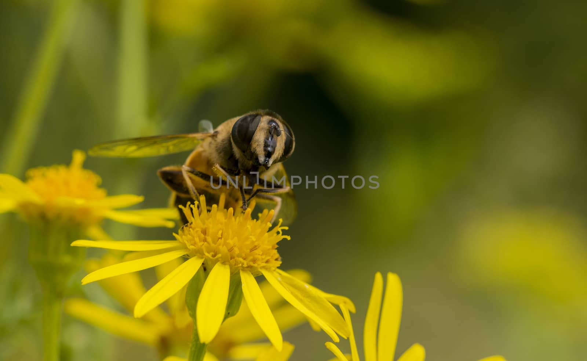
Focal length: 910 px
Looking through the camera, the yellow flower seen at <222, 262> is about 64 millimetres away.
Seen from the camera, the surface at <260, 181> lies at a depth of 74 millimetres.
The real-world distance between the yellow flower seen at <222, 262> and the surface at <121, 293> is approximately 11 millimetres.
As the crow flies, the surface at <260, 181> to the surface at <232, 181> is 3 millimetres.
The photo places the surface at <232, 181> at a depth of 72 millimetres.
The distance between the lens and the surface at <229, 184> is 72 millimetres.
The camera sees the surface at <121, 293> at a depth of 71 millimetres.
